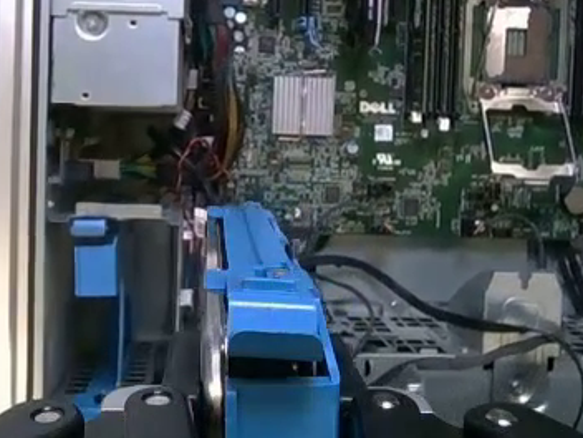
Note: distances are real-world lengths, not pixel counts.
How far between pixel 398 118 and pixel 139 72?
0.231 m

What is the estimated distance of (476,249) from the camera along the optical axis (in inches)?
20.55

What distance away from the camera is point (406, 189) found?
1.631ft

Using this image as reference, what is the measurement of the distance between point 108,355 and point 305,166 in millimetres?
191

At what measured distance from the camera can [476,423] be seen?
124 mm

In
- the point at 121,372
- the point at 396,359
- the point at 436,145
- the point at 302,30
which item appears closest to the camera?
the point at 121,372

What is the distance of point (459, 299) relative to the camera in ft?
1.506

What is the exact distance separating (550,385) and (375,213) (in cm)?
15.7

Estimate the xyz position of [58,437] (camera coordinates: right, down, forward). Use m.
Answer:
(-0.038, 0.035, 0.105)

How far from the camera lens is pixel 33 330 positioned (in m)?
0.319

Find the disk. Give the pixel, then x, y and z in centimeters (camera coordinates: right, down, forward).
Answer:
[274, 357], at (-0.4, 2.5, 12.4)

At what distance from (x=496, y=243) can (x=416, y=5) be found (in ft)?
0.621

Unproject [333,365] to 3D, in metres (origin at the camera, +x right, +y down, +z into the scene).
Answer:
(0.008, 0.027, 0.128)

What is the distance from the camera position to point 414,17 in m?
0.468

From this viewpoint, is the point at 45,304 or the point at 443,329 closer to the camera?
the point at 45,304

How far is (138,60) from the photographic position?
0.314m

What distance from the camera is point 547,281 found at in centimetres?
43.2

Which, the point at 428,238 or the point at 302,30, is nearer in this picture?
the point at 302,30
